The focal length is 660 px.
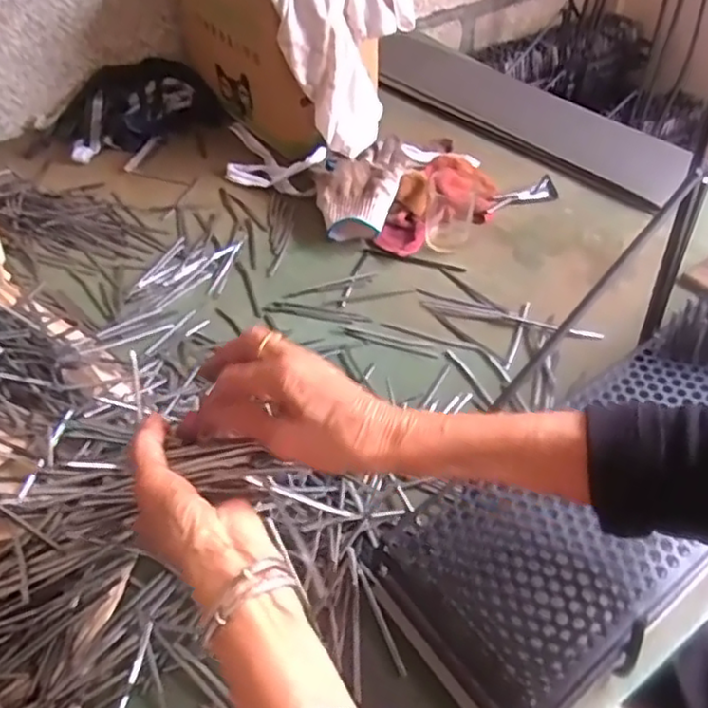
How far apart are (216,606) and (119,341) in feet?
1.331

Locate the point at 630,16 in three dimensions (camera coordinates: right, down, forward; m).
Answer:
(0.681, -0.831, 1.584)

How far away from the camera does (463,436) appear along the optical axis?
391 mm

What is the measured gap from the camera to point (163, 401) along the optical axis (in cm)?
61.9

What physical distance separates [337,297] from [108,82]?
57.8 cm

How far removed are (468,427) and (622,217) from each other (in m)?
0.531

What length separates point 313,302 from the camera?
29.04 inches

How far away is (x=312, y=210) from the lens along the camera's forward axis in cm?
82.7

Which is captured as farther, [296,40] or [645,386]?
[296,40]

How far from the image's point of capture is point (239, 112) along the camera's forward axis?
3.288 ft

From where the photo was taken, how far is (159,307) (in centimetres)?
73.6

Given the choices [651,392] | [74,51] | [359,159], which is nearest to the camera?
[651,392]

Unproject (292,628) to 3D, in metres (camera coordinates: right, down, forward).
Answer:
(-0.032, 0.144, 0.353)

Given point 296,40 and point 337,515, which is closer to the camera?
point 337,515

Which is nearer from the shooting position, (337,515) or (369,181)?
(337,515)

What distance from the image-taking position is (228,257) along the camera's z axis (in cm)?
78.9

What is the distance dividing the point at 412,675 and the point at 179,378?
13.80 inches

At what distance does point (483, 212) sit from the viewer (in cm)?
82.3

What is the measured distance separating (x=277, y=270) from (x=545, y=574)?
0.462 metres

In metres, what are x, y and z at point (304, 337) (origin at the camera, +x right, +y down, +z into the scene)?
(-0.053, -0.018, 0.698)

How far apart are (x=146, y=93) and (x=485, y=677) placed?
931mm

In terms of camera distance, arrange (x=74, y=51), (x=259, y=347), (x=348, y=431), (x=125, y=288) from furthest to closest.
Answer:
(x=74, y=51), (x=125, y=288), (x=259, y=347), (x=348, y=431)

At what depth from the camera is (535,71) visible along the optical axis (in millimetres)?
1461
